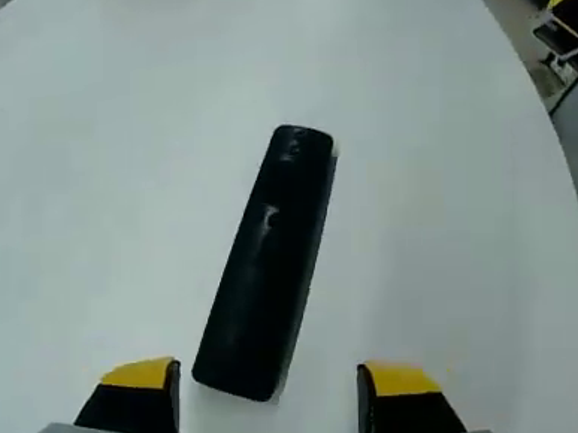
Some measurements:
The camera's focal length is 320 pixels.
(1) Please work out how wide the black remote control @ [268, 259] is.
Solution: Roughly 4.2 centimeters.
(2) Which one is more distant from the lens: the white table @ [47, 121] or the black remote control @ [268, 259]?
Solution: Farther: the white table
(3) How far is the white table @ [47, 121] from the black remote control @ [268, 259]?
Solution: Straight line: 23.8 centimeters.
